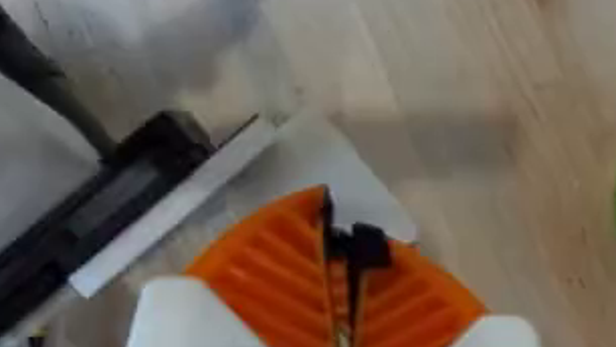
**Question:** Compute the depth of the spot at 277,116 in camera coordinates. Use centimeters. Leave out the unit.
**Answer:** 40.2

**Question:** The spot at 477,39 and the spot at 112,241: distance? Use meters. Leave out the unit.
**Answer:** 0.258

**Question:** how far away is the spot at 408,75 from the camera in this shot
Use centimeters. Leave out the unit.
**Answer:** 40.1

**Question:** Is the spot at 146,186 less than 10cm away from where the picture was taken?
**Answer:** Nope.

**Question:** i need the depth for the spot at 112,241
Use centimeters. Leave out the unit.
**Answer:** 20.9

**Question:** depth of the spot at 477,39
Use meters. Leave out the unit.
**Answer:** 0.400

